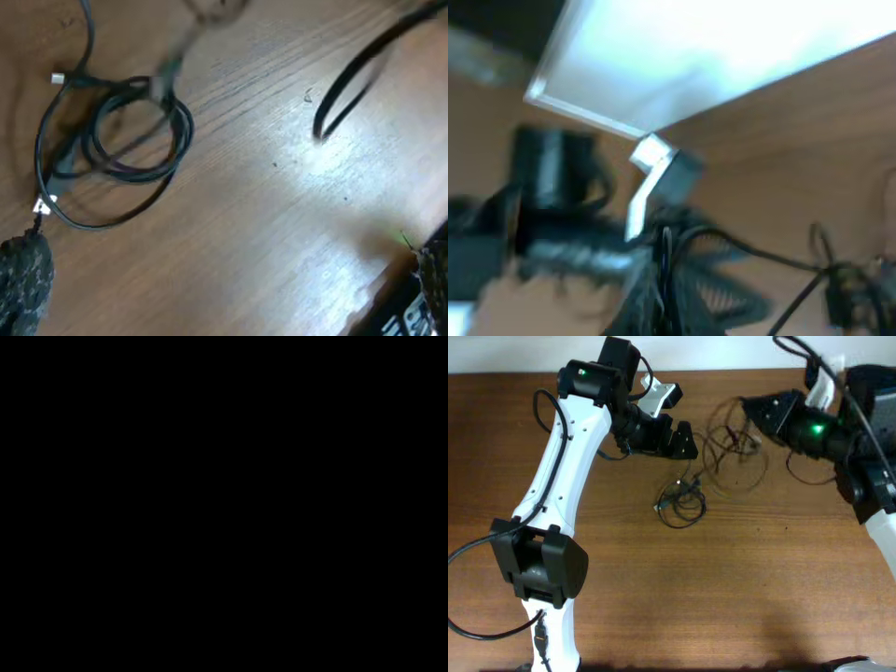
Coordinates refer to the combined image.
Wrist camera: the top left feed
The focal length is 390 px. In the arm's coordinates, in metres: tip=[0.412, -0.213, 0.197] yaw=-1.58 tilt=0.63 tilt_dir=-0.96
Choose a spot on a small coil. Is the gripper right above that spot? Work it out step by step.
Small coil: at (116, 144)
Going straight down, the gripper lands at: (91, 140)
Error right in the image ≈ 0.018 m
Error up in the image ≈ -0.005 m
Image right, in the arm's axes = (cos(yaw), sin(yaw)) = (cos(-1.58), sin(-1.58)) = (-0.009, -1.000)
Image up, in the arm's axes = (-sin(yaw), cos(yaw)) = (1.000, -0.009)
Move = error right × image right + error up × image up = 0.018 × (-0.009, -1.000) + (-0.005) × (1.000, -0.009) = (-0.005, -0.018) m
Target = tip + move = (0.412, -0.213) + (-0.005, -0.018) = (0.407, -0.231) m
Distance to move = √((-0.005)² + (-0.018)²) = 0.019 m
Lined up (within 0.02 m)? 0.019 < 0.02, so yes
